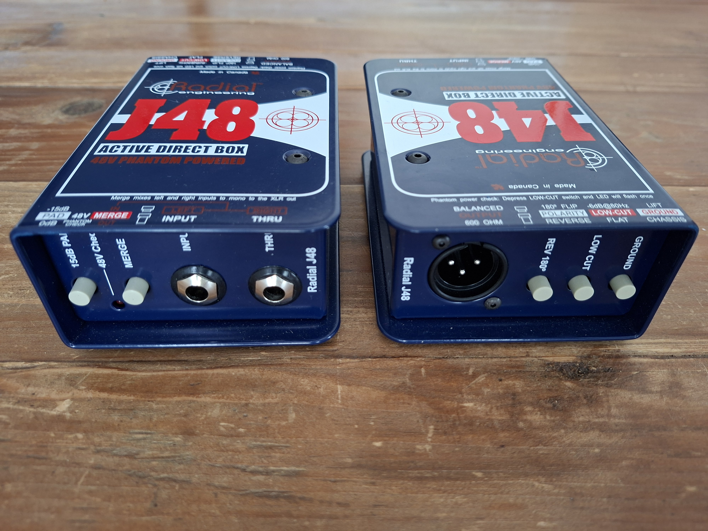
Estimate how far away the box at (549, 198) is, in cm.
18.5
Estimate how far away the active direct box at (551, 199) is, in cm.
18.5
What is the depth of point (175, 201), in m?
0.157
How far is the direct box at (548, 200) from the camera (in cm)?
18.5
